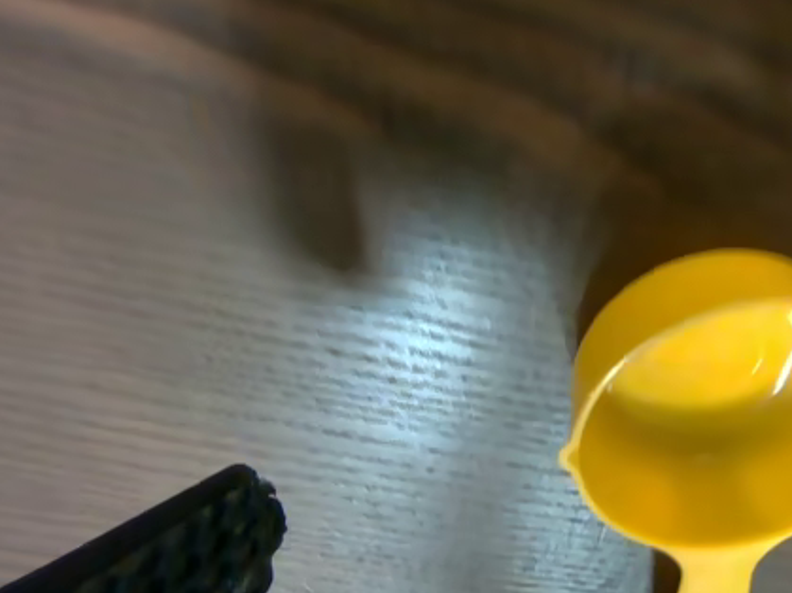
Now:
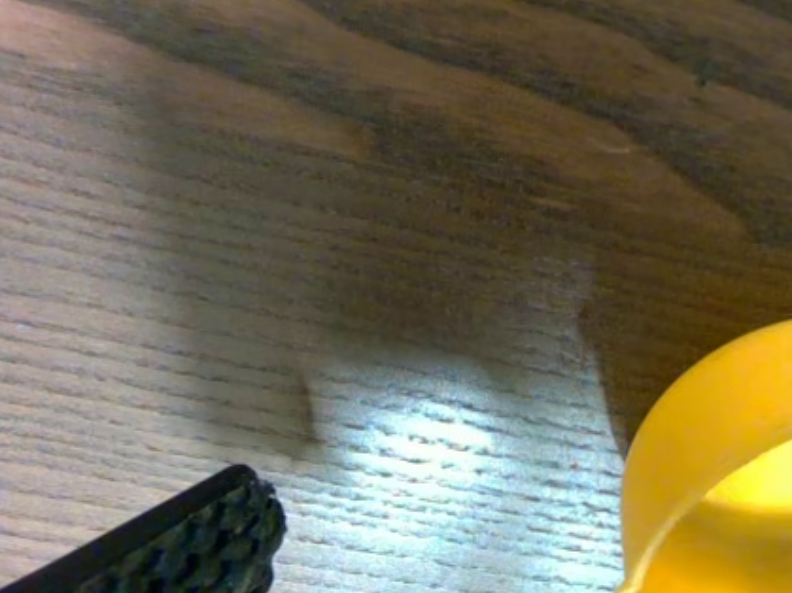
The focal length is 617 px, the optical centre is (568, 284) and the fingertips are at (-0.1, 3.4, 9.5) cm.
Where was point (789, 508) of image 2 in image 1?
[702, 404]
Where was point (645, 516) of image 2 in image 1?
[584, 386]
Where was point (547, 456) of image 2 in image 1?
[515, 367]
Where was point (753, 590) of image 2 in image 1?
[673, 473]
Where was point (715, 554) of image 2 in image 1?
[644, 440]
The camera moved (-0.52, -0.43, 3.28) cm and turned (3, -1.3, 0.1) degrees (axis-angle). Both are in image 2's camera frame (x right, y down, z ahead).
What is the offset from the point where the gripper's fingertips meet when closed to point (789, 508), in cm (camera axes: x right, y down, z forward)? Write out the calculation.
Match in image 1: (702, 404)
Lens distortion: small
Corrected for the turn = (702, 404) rotated by (-3, 1.3, -0.1) degrees = (719, 438)
Shift in x = 719 - 789 = -70 px
Pixels from centre = 719 - 568 = 151 px
Depth = (focal length * move right - pixels from centre * move ahead) / shift = (617 * (-0.52) - 151 * 3.28) / (-70) = (-320.84 - 495.28) / (-70) = -816.12 / (-70) = 11.7 cm
Right of the camera = (x - centre x) * depth / focal length = (789 - 568) * 11.7 / 617 = 4.2 cm
Down from the camera = (y - centre y) * depth / focal length = (508 - 284) * 11.7 / 617 = 4.2 cm
From the fingertips = (right, down, depth) - fingertips = (4.2, 4.2, 11.7) - (-0.1, 3.4, 9.5) = (4.3, 0.8, 2.2) cm
Would the fingertips close on that exact spot? no
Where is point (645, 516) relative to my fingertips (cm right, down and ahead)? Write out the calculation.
Match in image 1: (584, 386)
Lens distortion: small
Corrected for the turn = (584, 386) rotated by (-3, 1.3, -0.1) degrees = (598, 420)
Shift in y = 420 - 516 = -96 px
Pixels from centre = 420 - 284 = 136 px
Depth = (focal length * move down - pixels from centre * move ahead) / shift = (617 * (-0.43) - 136 * 3.28) / (-96) = (-265.31 - 446.08) / (-96) = -711.39 / (-96) = 7.4 cm
Right of the camera = (x - centre x) * depth / focal length = (645 - 568) * 7.4 / 617 = 0.9 cm
Down from the camera = (y - centre y) * depth / focal length = (516 - 284) * 7.4 / 617 = 2.8 cm
From the fingertips = (right, down, depth) - fingertips = (0.9, 2.8, 7.4) - (-0.1, 3.4, 9.5) = (1.0, -0.6, -2.1) cm
Would the fingertips close on that exact spot? maybe
